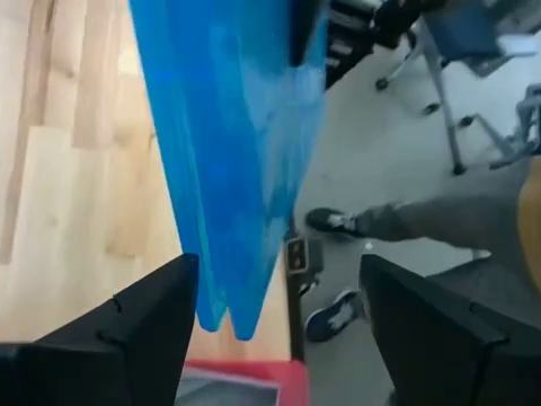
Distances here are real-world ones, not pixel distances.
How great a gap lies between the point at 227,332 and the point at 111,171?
0.770 feet

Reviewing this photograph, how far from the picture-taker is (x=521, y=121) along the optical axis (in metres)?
2.006

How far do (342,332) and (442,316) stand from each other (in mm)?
1577

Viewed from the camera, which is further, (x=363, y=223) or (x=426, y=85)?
(x=426, y=85)

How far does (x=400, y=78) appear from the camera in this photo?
2.153 m

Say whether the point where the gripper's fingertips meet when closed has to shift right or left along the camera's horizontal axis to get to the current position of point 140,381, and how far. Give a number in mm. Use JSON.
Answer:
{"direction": "left", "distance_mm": 26}

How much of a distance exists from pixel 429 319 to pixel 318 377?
151.4 centimetres

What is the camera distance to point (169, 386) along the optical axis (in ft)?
0.259

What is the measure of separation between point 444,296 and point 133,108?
44.9 centimetres

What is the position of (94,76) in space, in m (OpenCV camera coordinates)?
(-0.218, -0.157, 0.437)

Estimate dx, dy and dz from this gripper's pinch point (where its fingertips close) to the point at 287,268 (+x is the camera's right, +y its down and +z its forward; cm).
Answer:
(1.9, 6.7, 37.4)

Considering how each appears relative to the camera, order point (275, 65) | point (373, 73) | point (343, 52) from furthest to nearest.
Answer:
point (373, 73), point (343, 52), point (275, 65)

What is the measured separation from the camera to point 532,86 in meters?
2.021

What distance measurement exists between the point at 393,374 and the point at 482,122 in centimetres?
267.0

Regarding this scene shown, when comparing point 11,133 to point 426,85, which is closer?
point 11,133

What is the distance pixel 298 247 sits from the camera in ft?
1.545

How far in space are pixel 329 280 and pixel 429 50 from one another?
145.5cm

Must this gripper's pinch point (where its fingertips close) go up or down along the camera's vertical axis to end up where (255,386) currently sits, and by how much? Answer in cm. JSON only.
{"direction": "down", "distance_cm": 18.4}

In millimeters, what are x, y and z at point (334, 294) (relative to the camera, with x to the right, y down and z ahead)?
(271, 395, 1583)

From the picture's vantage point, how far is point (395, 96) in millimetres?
2088

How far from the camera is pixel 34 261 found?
1.169 ft

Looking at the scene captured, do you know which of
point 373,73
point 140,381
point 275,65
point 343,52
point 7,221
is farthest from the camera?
point 373,73

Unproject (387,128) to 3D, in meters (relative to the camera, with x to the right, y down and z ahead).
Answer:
(0.620, -0.400, 1.994)

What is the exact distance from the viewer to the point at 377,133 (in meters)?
1.942

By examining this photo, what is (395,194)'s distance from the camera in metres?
1.895

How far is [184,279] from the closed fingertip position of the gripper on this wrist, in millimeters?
34

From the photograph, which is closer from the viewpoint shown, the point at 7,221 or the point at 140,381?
the point at 140,381
